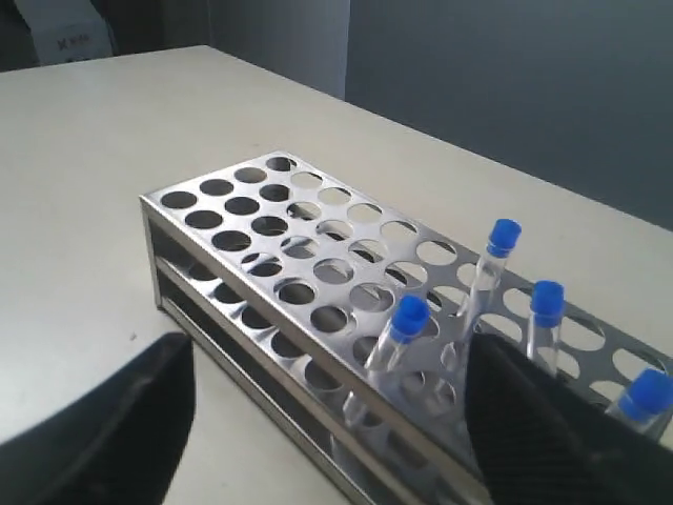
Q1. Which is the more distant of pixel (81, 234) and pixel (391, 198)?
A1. pixel (391, 198)

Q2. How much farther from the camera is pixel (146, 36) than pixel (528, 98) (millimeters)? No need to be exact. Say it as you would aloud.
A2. nine hundred millimetres

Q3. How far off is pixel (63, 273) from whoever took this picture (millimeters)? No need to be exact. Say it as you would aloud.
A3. three hundred seventy-five millimetres

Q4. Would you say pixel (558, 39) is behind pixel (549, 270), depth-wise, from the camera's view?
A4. yes

